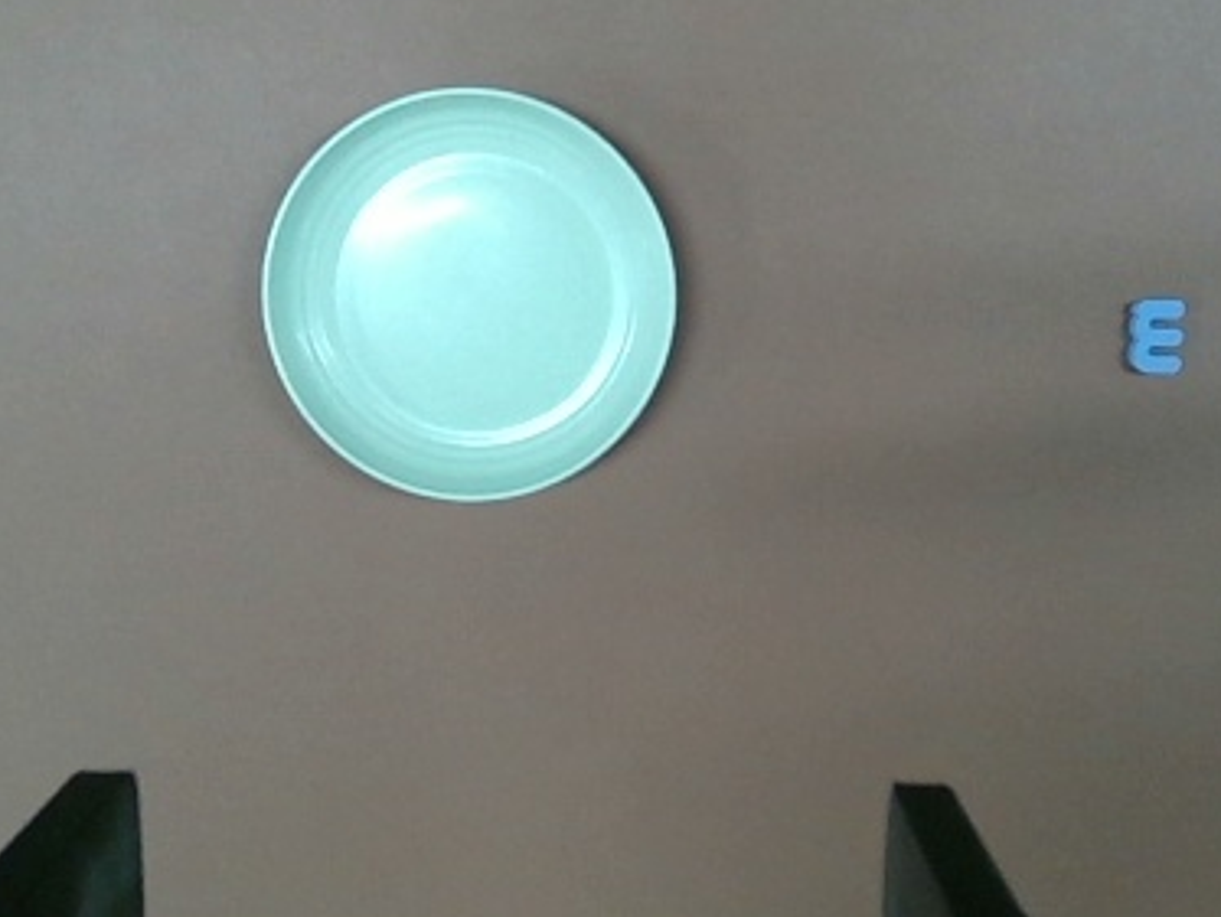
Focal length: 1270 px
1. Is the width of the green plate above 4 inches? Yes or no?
yes
